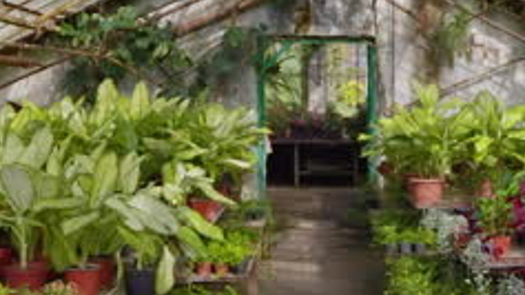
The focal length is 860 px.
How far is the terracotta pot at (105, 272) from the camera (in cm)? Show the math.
Edges: (100, 255), (110, 288)
True size: about 14.0 cm
Size in the image = sqrt((110 - 100)^2 + (288 - 255)^2) = 34 px
Distance = focal length * true size / size in the image = 860 * 14.0 / 34 = 354.1 cm
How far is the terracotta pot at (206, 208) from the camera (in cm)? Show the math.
Edges: (191, 198), (219, 218)
True size: about 20.7 cm
Size in the image = sqrt((219 - 191)^2 + (218 - 198)^2) = 34 px
Distance = focal length * true size / size in the image = 860 * 20.7 / 34 = 523.6 cm
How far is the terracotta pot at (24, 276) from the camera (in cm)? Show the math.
Edges: (4, 274), (49, 274)
True size: about 17.2 cm
Size in the image = 49 - 4 = 45 px
Distance = focal length * true size / size in the image = 860 * 17.2 / 45 = 328.7 cm
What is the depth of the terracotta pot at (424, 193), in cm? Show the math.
Edges: (407, 186), (444, 186)
True size: about 23.6 cm
Size in the image = 444 - 407 = 37 px
Distance = focal length * true size / size in the image = 860 * 23.6 / 37 = 548.5 cm
